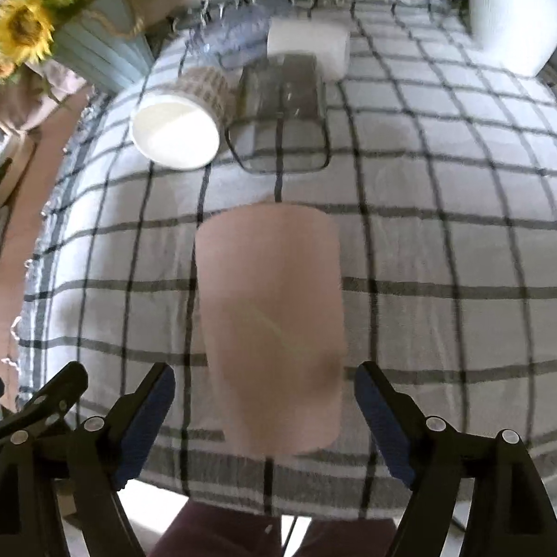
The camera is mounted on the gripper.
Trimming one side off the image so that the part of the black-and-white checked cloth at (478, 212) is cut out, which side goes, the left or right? right
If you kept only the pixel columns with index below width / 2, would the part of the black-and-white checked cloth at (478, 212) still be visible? no
